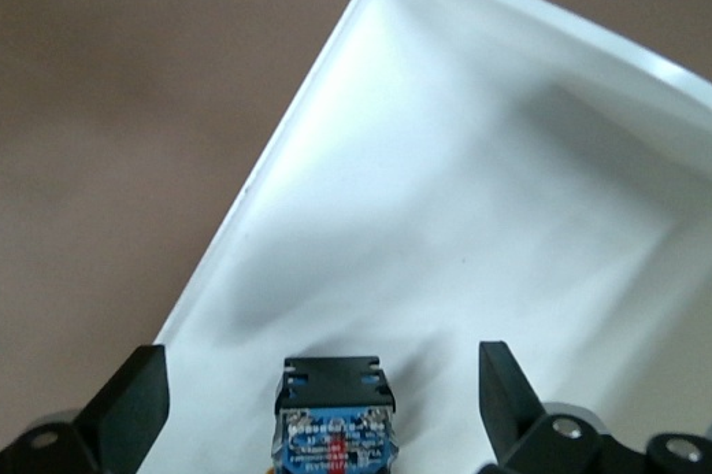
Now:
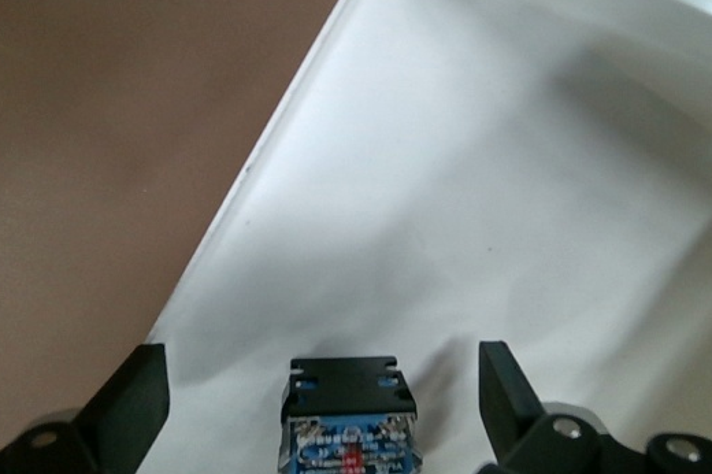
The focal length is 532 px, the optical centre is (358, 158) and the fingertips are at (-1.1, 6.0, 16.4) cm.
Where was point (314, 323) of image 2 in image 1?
[306, 326]
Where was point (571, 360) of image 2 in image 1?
[540, 358]
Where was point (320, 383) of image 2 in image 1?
[310, 379]
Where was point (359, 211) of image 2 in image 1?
[346, 226]
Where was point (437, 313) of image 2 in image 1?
[416, 318]
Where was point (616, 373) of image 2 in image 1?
[583, 368]
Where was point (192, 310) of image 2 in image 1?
[195, 313]
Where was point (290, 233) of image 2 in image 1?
[285, 245]
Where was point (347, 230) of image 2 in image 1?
[335, 243]
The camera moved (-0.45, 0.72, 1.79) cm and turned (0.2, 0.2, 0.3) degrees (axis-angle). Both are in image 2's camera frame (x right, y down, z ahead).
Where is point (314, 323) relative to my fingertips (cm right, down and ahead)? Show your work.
Same point in image 1: (306, 326)
Lens distortion: small
Corrected for the turn = (306, 326) rotated by (-0.2, -0.2, -0.3) degrees = (305, 328)
Shift in x = 305 - 314 = -9 px, too small to triangulate
Depth by eye ≈ 15.8 cm
Right of the camera = (x - centre x) · depth / focal length = (314 - 358) · 15.8 / 532 = -1.3 cm
Down from the camera = (y - centre y) · depth / focal length = (323 - 158) · 15.8 / 532 = 4.9 cm
From the fingertips = (right, down, depth) - fingertips = (-1.3, 4.9, 15.8) - (-1.1, 6.0, 16.4) = (-0.2, -1.1, -0.6) cm
Would the fingertips close on that exact spot? maybe
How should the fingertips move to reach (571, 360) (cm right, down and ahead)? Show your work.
Same point in image 1: (540, 358)
Lens distortion: small
Corrected for the turn = (540, 358) rotated by (-0.2, -0.2, -0.3) degrees = (539, 359)
Shift in x = 539 - 571 = -32 px
Pixels from centre = 539 - 358 = 181 px
Depth = (focal length · move right - pixels from centre · move ahead) / shift = (532 · (-0.45) - 181 · 1.79) / (-32) = (-239.4 - 323.99) / (-32) = -563.39 / (-32) = 17.6 cm
Right of the camera = (x - centre x) · depth / focal length = (571 - 358) · 17.6 / 532 = 7.0 cm
Down from the camera = (y - centre y) · depth / focal length = (360 - 158) · 17.6 / 532 = 6.7 cm
From the fingertips = (right, down, depth) - fingertips = (7.0, 6.7, 17.6) - (-1.1, 6.0, 16.4) = (8.1, 0.7, 1.2) cm
Would the fingertips close on that exact spot? no
